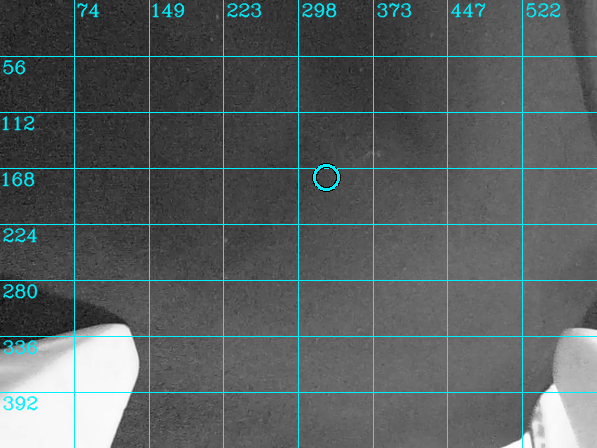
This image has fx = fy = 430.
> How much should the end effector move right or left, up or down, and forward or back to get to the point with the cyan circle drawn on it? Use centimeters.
It's 0.5 cm left, 2.2 cm up and 4.3 cm forward.
